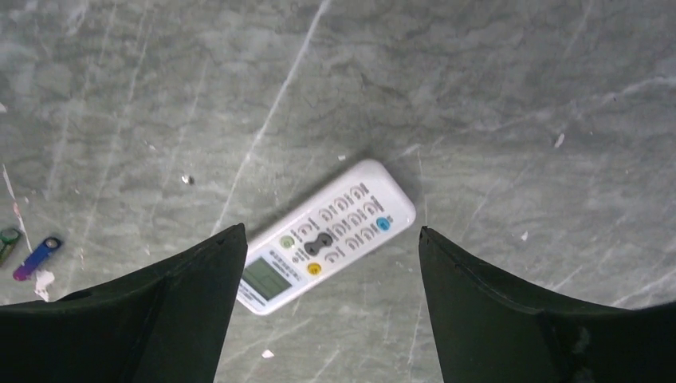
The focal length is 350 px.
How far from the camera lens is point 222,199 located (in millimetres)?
223

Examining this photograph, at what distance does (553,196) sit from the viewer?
0.218m

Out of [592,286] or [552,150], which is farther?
[592,286]

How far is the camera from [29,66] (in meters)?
0.190

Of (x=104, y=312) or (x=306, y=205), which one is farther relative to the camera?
(x=306, y=205)

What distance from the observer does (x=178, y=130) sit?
204 millimetres

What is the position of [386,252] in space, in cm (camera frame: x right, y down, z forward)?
(2.9, 4.3, 23.8)

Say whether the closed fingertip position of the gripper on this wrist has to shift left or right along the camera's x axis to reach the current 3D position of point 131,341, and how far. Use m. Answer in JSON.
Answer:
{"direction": "left", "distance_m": 0.038}

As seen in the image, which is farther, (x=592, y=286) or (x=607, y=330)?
(x=592, y=286)

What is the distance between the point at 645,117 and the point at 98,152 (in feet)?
1.066

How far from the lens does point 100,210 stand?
228 millimetres

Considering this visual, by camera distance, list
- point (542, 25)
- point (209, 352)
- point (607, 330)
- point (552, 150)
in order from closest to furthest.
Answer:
point (607, 330)
point (209, 352)
point (542, 25)
point (552, 150)

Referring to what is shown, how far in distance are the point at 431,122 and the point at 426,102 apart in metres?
0.012

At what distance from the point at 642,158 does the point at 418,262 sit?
15.0cm

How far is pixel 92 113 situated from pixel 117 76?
2.9 cm

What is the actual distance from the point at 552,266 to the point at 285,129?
0.673ft

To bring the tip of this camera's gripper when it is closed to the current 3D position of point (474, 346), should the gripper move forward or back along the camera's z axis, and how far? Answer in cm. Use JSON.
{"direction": "back", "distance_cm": 6.4}

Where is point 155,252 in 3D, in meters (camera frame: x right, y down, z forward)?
(-0.133, 0.044, 0.242)

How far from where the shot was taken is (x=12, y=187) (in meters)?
0.222

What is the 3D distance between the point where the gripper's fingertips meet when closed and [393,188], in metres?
0.059

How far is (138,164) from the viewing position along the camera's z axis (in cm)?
21.4

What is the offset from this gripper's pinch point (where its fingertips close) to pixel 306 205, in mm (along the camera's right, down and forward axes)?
(-16, -10, 52)

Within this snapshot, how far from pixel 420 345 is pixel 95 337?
26.0 centimetres

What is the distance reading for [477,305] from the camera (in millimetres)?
83

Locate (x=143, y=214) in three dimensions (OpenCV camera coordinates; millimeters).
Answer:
(-134, 16, 229)

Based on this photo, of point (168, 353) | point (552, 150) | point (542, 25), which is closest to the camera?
point (168, 353)

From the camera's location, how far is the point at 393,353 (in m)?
0.281
